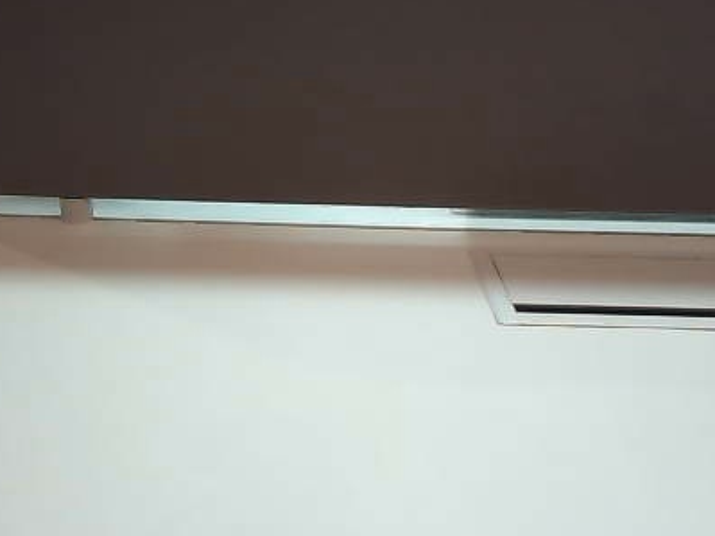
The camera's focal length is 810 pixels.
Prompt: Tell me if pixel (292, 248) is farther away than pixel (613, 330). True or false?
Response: true

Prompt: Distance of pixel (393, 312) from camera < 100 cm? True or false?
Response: true

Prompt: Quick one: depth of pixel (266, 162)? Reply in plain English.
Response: 59.9 cm.

